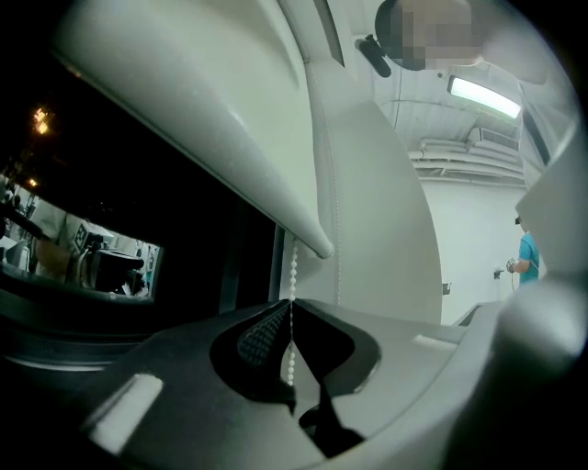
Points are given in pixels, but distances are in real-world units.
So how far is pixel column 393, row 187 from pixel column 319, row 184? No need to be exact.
12 centimeters
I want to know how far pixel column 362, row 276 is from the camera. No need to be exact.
17 centimeters
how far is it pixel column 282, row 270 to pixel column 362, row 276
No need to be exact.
11 centimeters
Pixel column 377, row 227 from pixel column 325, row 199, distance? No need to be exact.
9 centimeters
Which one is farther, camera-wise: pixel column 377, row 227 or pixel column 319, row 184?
pixel column 319, row 184
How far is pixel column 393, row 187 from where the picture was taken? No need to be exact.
18 centimeters
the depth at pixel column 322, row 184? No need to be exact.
23 centimeters
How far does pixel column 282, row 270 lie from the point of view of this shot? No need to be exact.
20 centimeters
